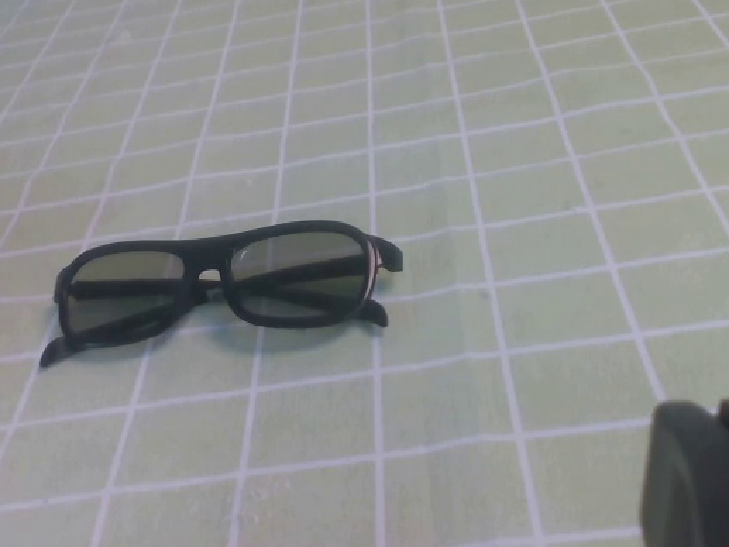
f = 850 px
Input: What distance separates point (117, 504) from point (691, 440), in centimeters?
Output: 24.0 centimeters.
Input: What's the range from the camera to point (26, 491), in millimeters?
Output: 310 millimeters.
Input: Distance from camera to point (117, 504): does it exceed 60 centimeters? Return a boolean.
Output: False
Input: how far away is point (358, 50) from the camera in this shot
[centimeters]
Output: 55.6 centimeters.
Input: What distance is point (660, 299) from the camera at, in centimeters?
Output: 32.4 centimeters.
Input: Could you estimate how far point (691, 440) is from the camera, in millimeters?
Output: 101 millimeters.
